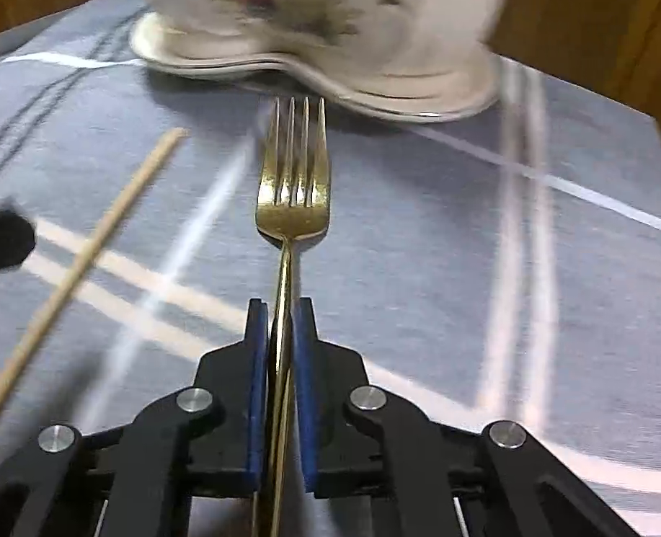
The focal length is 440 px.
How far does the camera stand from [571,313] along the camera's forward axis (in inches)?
5.65

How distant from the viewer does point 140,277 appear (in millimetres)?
144

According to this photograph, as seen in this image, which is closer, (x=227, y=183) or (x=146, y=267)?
(x=146, y=267)

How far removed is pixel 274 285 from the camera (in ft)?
0.481

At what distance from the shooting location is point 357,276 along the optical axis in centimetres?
15.0

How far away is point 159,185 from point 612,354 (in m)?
0.186

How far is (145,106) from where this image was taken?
7.66 inches

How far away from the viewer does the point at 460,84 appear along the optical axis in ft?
0.558

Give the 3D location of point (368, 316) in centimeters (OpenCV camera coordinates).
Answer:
(1.2, 1.5, 14.2)

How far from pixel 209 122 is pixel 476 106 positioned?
11.9cm

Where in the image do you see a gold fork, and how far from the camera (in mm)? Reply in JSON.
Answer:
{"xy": [291, 175], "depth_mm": 161}

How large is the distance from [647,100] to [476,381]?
34.0cm

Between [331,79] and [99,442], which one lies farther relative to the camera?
[331,79]

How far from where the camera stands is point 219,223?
15.9cm

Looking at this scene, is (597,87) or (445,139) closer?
(445,139)

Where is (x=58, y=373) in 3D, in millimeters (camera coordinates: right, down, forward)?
(-86, 37, 121)

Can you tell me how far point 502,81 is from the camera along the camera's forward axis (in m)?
0.215

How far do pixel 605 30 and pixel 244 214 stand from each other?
377 mm
